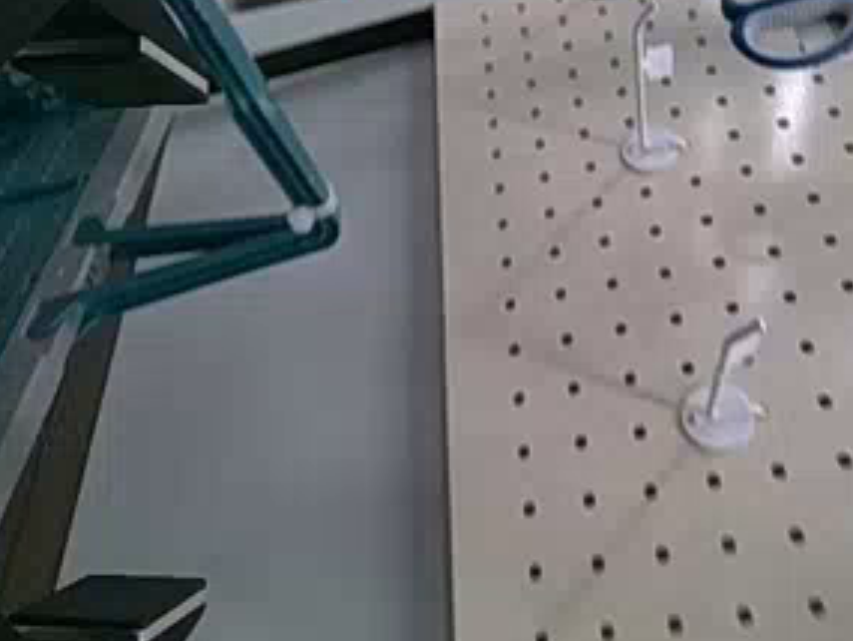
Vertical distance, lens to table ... 334 mm
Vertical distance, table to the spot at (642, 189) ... 30 mm
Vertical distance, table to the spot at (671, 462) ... 31 mm
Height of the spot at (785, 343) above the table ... 31 mm
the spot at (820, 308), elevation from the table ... 31 mm
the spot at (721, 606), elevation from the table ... 30 mm
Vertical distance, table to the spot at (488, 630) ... 30 mm
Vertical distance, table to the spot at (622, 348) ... 31 mm
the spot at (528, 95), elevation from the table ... 29 mm
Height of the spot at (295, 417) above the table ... 0 mm
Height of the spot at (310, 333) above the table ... 0 mm
